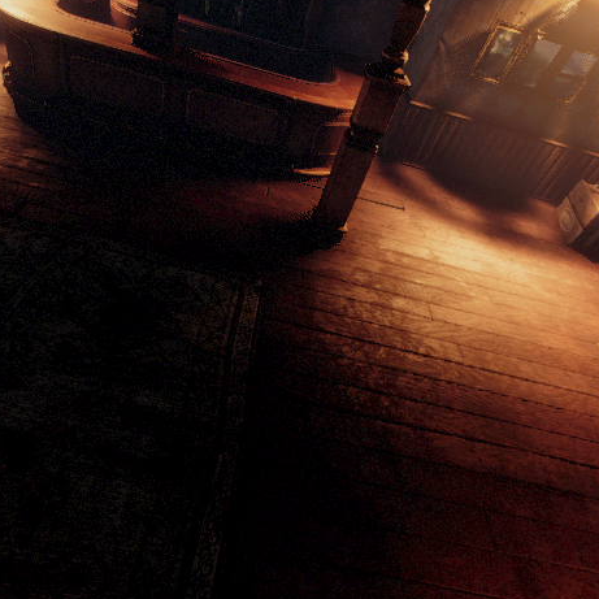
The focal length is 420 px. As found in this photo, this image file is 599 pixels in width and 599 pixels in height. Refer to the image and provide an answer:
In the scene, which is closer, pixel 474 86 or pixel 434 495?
pixel 434 495

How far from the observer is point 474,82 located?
240 inches

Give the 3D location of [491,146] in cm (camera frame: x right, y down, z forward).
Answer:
(286, -231, 664)

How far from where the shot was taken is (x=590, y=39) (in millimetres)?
5755

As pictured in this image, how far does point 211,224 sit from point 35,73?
2943mm

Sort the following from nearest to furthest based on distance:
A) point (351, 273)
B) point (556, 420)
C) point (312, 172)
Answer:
point (556, 420), point (351, 273), point (312, 172)

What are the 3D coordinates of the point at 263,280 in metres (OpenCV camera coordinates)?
(-0.35, -0.18, 3.79)

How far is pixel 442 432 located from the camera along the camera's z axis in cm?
316

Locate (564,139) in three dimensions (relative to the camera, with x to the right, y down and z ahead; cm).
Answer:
(387, -236, 661)

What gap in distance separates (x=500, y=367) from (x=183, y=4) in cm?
657

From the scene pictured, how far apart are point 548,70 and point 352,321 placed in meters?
4.85

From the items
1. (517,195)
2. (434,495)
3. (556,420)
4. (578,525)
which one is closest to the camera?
(434,495)

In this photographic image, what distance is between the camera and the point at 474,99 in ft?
20.5

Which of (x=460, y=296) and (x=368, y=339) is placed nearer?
(x=368, y=339)

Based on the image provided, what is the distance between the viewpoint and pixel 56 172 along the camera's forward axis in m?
4.09

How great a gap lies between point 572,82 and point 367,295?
462cm

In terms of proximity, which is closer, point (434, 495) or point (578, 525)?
point (434, 495)

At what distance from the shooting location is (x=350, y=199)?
4.25m

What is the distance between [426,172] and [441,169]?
273mm

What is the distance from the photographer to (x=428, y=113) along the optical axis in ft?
20.8

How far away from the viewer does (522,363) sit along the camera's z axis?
13.2 ft

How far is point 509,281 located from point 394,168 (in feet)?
8.34

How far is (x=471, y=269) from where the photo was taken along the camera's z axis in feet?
16.4
